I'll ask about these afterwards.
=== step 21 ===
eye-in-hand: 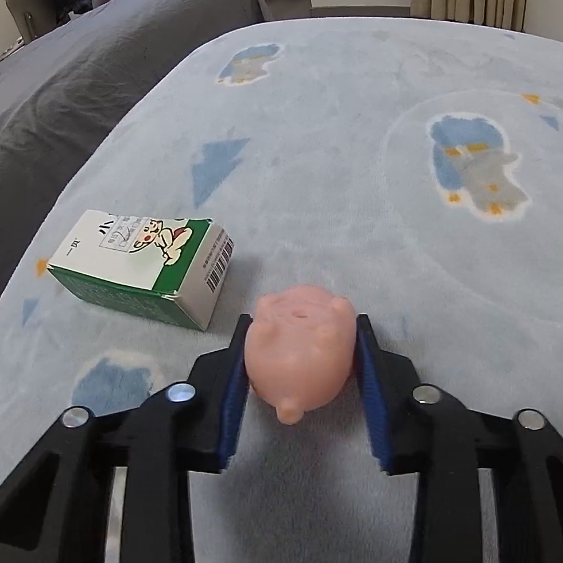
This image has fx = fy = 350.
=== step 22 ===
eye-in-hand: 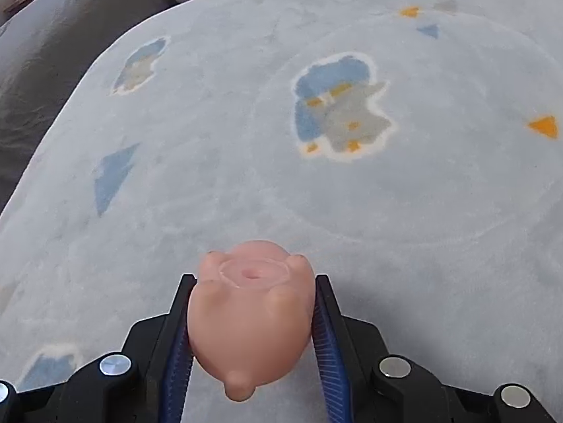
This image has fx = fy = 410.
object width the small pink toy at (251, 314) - 1.2 inches
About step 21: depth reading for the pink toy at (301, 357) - 3.6 inches
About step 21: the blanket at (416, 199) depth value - 6.3 inches
